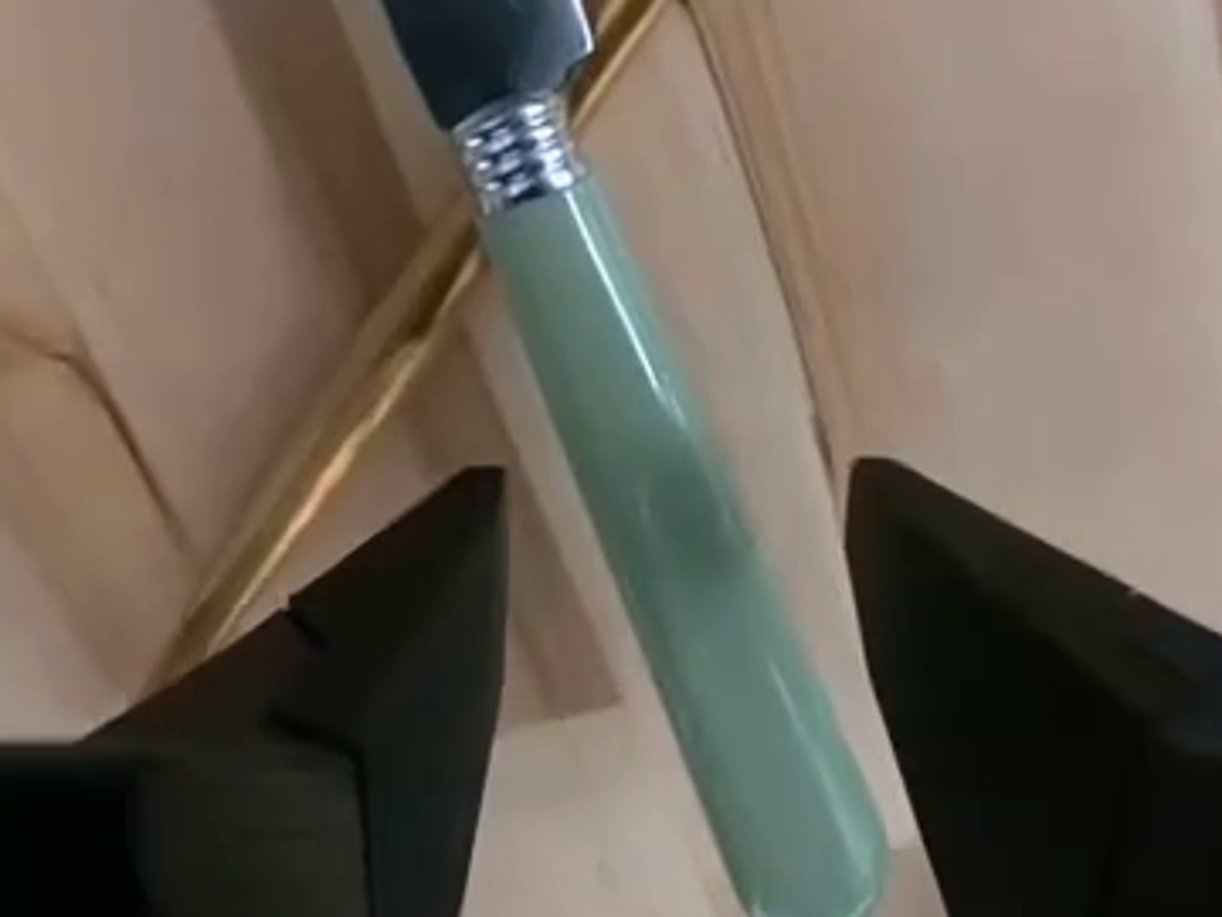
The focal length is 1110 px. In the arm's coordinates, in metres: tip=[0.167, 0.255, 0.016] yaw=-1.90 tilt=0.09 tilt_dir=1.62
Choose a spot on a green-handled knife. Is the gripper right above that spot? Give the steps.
Green-handled knife: at (643, 463)
Spot straight below the gripper: (688, 480)
Error right in the image: about -0.005 m
Error up in the image: about 0.002 m
Image right, in the arm's axes = (cos(yaw), sin(yaw)) = (cos(-1.90), sin(-1.90)) = (-0.323, -0.946)
Image up, in the arm's axes = (-sin(yaw), cos(yaw)) = (0.946, -0.323)
Move = error right * image right + error up * image up = -0.005 * (-0.323, -0.946) + 0.002 * (0.946, -0.323) = (0.004, 0.004) m
Goal = tip + move = (0.167, 0.255) + (0.004, 0.004) = (0.171, 0.259) m
Distance to move = sqrt(0.004^2 + 0.004^2) = 0.006 m
Lined up (within 0.02 m)? 0.006 < 0.02, so yes
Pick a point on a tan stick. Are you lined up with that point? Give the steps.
Tan stick: at (395, 344)
Spot straight below the gripper: (688, 480)
Error right in the image: about -0.035 m
Error up in the image: about 0.006 m
Image right, in the arm's axes = (cos(yaw), sin(yaw)) = (cos(-1.90), sin(-1.90)) = (-0.323, -0.946)
Image up, in the arm's axes = (-sin(yaw), cos(yaw)) = (0.946, -0.323)
Move = error right * image right + error up * image up = -0.035 * (-0.323, -0.946) + 0.006 * (0.946, -0.323) = (0.017, 0.031) m
Goal = tip + move = (0.167, 0.255) + (0.017, 0.031) = (0.184, 0.286) m
Distance to move = sqrt(0.017^2 + 0.031^2) = 0.035 m
Lined up (within 0.02 m)? 0.035 >= 0.02, so no
